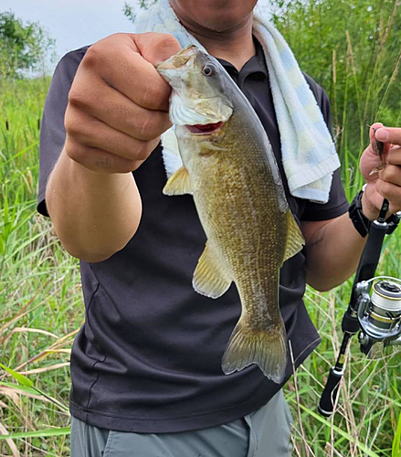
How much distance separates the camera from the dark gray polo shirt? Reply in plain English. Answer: Maybe 1.091 meters.
